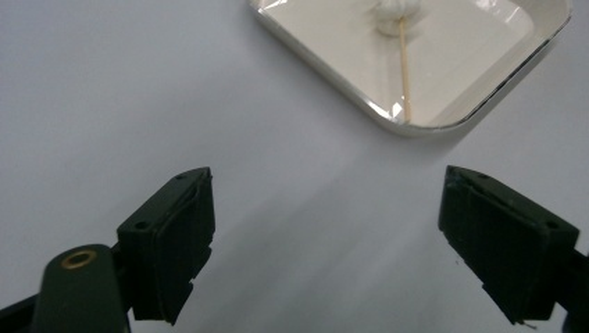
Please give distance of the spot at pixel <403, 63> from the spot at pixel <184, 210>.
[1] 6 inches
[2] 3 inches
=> [1]
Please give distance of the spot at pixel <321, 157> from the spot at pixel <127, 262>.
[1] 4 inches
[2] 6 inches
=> [1]
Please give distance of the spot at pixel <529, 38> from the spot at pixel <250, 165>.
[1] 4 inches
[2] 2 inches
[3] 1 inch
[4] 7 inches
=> [4]
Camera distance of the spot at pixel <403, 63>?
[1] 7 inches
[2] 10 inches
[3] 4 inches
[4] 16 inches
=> [1]
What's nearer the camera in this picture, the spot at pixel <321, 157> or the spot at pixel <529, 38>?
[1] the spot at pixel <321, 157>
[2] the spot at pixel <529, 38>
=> [1]
